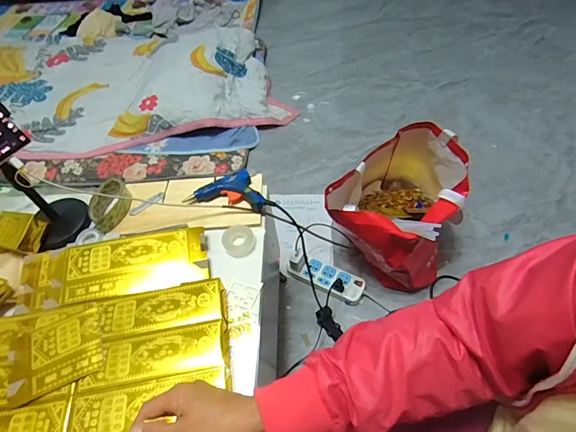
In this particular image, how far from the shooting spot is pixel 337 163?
1205 millimetres

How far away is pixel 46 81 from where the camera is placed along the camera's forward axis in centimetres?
149.0

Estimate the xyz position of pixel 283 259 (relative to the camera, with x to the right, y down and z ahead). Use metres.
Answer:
(-0.012, 0.126, 1.053)

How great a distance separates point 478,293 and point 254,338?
32.1cm

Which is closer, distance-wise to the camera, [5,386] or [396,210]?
[5,386]

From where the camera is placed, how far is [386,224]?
2.517 ft

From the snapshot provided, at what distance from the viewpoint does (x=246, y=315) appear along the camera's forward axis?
1.808ft

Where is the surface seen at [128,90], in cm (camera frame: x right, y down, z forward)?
(-59.8, -47.0, 138.0)

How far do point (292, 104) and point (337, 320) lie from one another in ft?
2.763

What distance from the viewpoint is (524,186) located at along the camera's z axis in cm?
113.0

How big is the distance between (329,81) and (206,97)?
1.759ft

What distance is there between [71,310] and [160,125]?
0.836 m

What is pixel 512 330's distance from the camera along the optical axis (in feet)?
0.933

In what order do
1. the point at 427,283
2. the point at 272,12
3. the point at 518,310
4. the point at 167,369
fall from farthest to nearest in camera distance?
the point at 272,12 > the point at 427,283 > the point at 167,369 > the point at 518,310

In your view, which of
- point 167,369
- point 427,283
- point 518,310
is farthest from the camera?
point 427,283

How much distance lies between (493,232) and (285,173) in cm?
63.8

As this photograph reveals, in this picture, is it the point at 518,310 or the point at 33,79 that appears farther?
the point at 33,79

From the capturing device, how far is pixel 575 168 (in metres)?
1.166

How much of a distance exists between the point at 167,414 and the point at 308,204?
81.0 cm

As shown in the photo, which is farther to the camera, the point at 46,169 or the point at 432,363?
the point at 46,169

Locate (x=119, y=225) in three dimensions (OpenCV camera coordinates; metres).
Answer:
(-0.302, 0.018, 0.659)

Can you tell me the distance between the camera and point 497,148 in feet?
4.048

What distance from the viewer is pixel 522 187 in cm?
112.5
